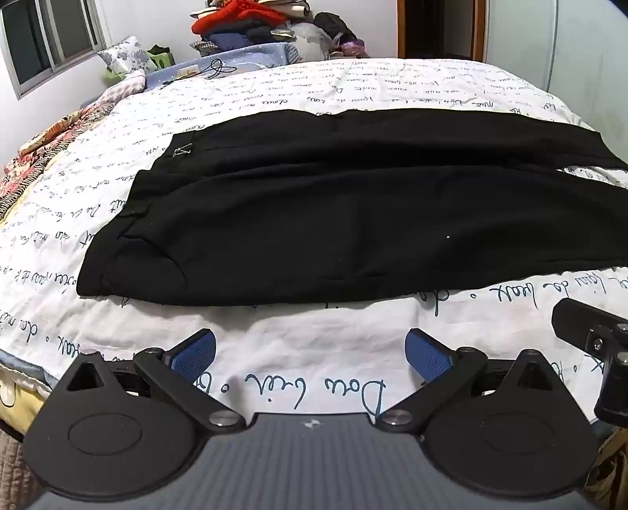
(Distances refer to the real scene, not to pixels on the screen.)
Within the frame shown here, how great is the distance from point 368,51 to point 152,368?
2.949 metres

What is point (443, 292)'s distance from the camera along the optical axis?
182 mm

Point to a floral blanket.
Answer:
(47, 145)

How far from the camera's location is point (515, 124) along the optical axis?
12.77 inches

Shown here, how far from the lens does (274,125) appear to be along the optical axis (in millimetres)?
359

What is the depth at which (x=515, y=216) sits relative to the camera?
0.685ft

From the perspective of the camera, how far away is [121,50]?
1667mm

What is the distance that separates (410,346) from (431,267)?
0.250 feet

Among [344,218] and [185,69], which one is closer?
[344,218]

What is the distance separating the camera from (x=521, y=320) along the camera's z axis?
0.503ft

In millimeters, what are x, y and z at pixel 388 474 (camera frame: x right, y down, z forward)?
(14, 40, 43)

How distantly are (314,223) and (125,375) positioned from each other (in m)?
0.174

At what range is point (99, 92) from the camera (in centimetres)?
182.4

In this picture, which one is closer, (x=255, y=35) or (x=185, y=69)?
(x=185, y=69)

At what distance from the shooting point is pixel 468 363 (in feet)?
0.261

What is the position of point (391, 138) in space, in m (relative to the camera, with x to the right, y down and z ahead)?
(0.085, -0.134, 0.292)

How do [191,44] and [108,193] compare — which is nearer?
[108,193]

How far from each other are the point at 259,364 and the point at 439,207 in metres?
0.186
